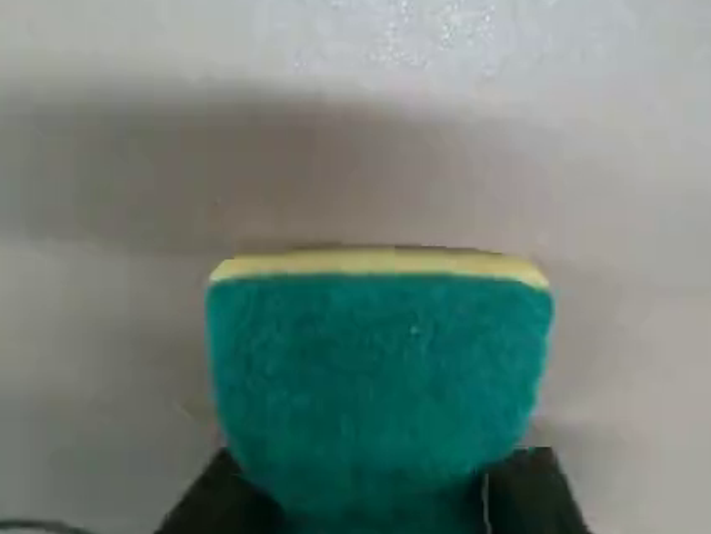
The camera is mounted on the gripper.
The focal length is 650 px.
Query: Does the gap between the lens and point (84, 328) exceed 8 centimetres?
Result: Yes.
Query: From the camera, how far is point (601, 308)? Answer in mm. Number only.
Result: 154
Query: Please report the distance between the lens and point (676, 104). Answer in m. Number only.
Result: 0.14
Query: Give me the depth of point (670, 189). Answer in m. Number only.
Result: 0.15
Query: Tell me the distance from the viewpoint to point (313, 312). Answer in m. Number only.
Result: 0.12
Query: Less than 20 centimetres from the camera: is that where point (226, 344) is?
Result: Yes.
